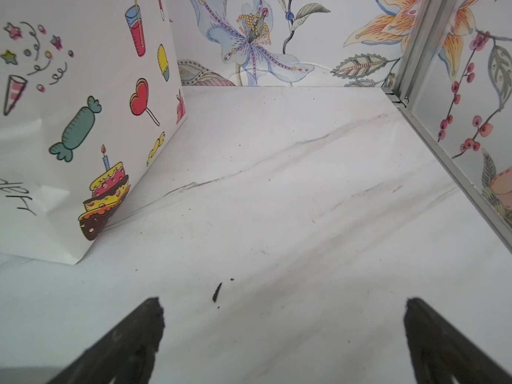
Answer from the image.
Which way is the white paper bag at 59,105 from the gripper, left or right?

Left

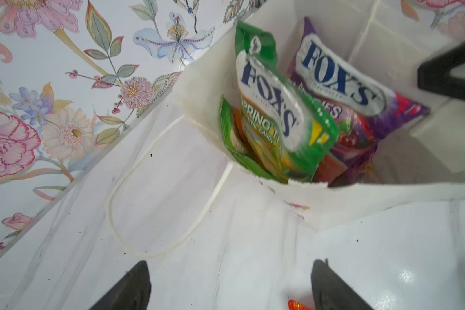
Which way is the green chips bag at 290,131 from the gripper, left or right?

Right

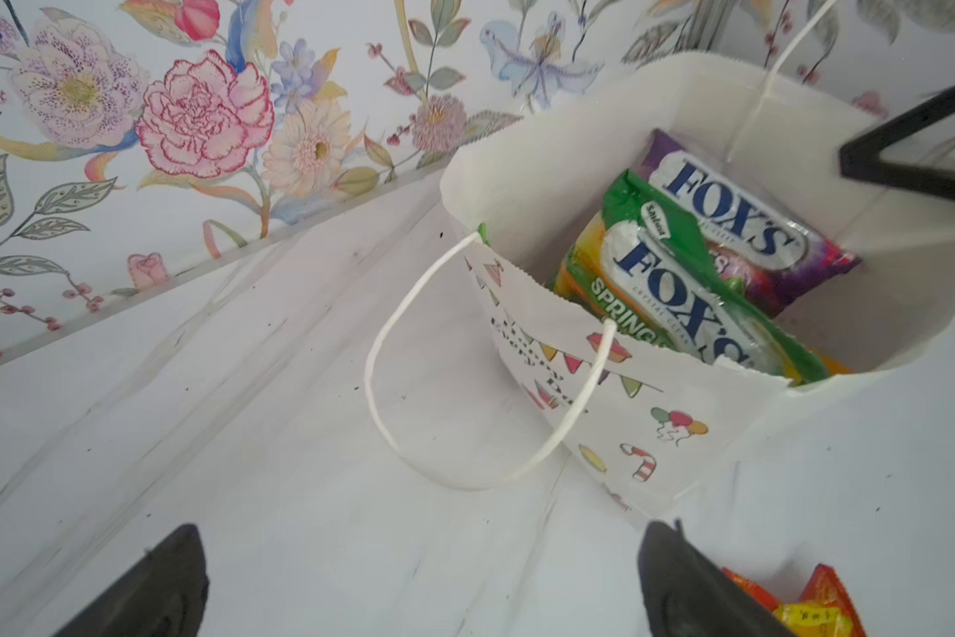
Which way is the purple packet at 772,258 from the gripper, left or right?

Right

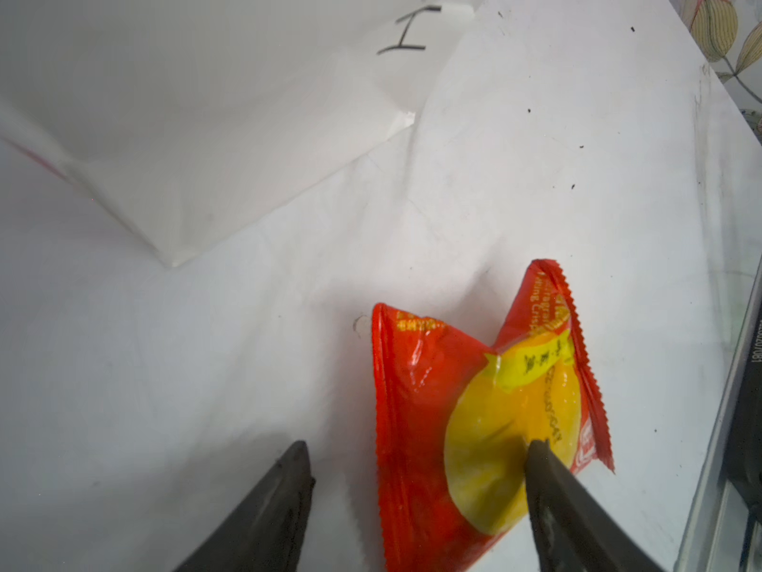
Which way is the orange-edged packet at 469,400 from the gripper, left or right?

Right

